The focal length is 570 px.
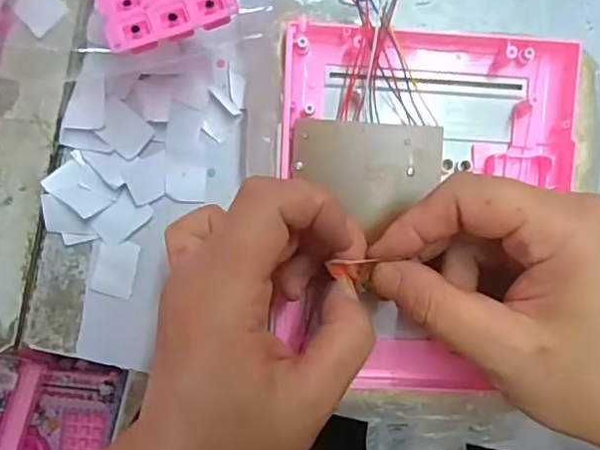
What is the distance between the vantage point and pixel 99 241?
29.8cm

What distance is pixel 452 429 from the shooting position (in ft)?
0.871

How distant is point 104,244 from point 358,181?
0.442ft

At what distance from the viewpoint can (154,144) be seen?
0.967 ft

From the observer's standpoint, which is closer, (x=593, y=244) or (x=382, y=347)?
(x=593, y=244)

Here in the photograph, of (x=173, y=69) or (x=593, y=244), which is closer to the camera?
(x=593, y=244)

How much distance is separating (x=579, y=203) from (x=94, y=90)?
227 millimetres

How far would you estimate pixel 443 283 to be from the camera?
20.5 centimetres

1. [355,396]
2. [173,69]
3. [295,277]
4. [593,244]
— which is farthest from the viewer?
[173,69]

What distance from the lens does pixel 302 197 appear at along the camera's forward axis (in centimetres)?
19.0

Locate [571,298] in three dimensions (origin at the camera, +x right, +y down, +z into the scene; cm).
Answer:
(8.7, 2.4, 17.6)

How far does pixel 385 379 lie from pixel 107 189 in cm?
16.7

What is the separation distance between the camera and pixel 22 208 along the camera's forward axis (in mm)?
289

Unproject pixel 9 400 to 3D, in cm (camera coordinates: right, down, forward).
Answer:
(-33.1, 20.3, 65.4)

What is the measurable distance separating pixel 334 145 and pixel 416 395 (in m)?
0.124

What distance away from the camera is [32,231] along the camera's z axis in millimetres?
292

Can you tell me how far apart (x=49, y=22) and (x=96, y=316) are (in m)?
0.145

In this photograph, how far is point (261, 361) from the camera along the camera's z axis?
0.619 ft

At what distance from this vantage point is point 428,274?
20.9cm

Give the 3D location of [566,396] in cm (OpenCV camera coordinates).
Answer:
(8.9, 5.7, 18.0)

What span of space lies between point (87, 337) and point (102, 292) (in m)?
0.026

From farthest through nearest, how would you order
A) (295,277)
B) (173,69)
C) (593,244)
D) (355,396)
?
(173,69) → (355,396) → (295,277) → (593,244)
